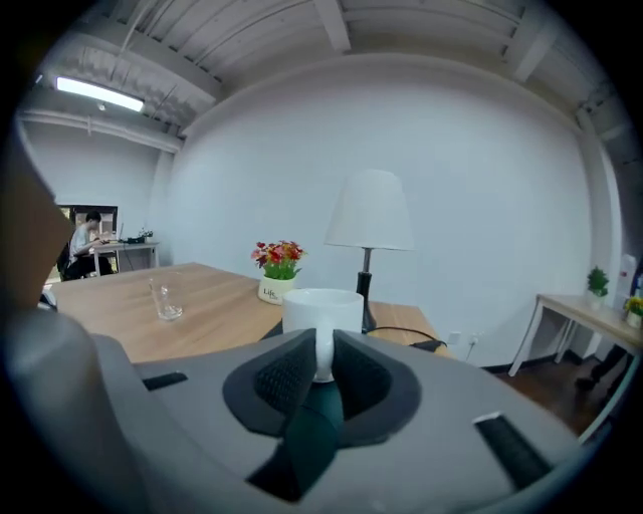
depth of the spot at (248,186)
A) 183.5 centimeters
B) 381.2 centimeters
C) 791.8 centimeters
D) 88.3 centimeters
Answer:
D
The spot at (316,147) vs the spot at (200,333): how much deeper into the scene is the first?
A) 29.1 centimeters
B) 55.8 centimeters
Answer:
B
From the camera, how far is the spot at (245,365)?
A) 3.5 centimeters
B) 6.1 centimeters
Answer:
B
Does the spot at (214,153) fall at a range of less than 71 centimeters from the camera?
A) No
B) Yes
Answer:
A
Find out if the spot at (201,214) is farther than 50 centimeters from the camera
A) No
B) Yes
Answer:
B
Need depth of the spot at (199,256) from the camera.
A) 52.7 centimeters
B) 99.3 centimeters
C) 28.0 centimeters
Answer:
B
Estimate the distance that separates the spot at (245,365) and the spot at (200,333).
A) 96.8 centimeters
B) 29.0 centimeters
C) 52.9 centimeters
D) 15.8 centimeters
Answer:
B
